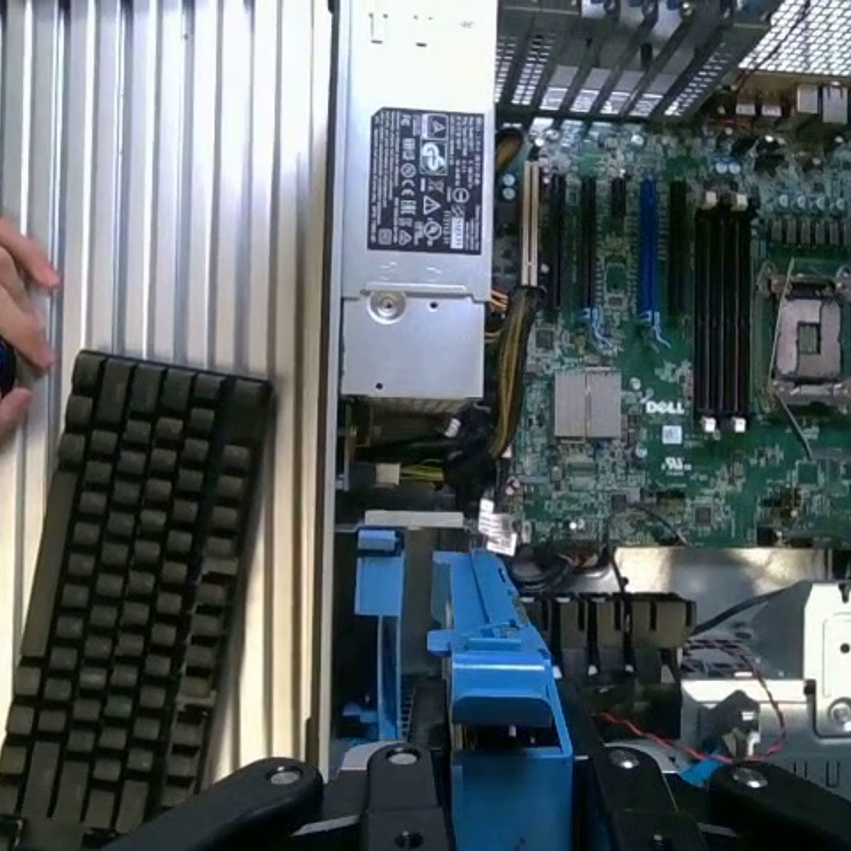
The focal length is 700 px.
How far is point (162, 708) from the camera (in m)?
0.425
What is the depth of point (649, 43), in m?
0.385
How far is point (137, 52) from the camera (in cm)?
46.9
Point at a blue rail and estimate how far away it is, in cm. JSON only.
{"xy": [493, 681], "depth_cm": 11.1}
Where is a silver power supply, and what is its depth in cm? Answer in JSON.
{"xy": [422, 195], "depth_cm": 30.9}
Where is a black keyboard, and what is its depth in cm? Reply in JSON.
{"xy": [123, 587], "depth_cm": 42.7}
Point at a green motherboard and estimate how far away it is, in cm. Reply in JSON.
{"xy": [706, 335], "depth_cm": 46.8}
